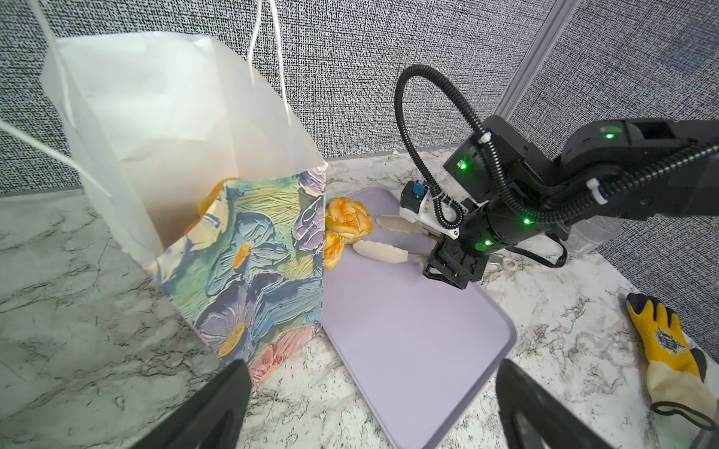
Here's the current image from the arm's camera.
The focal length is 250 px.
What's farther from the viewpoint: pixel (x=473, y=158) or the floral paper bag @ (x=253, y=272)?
Pixel (x=473, y=158).
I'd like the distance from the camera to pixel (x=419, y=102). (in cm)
Roughly 65.1 centimetres.
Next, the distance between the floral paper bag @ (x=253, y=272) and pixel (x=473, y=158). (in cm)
Roughly 22.3 centimetres.
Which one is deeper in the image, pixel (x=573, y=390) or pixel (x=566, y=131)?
Pixel (x=566, y=131).
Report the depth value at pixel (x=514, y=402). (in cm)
Roughly 7.8 centimetres.
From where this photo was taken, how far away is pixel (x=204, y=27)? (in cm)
Roughly 38.1 centimetres.
